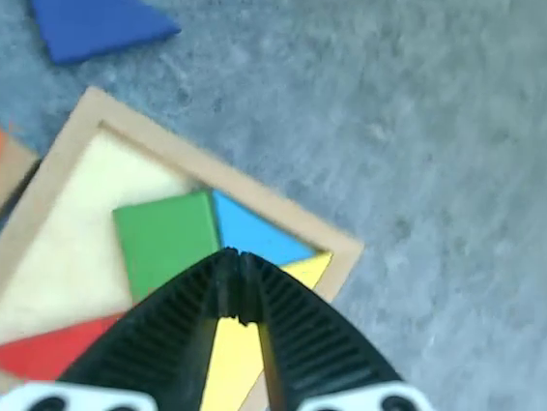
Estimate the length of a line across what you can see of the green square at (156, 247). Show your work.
Real size ≈ 3.5 cm
Edges: (123, 255), (216, 233)
Size in the image = √((216 − 123)² + (255 − 233)²) = 96 px
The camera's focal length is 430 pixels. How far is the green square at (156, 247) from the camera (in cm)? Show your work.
Depth = focal length × real size / size in the image = 430 × 3.5 / 96 = 15.7 cm
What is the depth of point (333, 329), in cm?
9.5
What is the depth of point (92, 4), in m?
0.15
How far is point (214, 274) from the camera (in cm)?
11.3
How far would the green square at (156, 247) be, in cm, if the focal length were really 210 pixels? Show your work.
Depth = focal length × real size / size in the image = 210 × 3.5 / 96 = 7.7 cm
